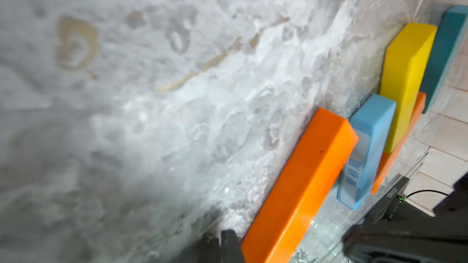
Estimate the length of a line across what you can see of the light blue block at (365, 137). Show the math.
Physical size ~ 8.5 cm
Edges: (345, 206), (378, 94)
Apparent size = sqrt((378 - 345)**2 + (206 - 94)**2) = 117 px
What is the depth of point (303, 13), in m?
0.080
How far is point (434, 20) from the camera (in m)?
0.188
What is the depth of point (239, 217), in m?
0.103
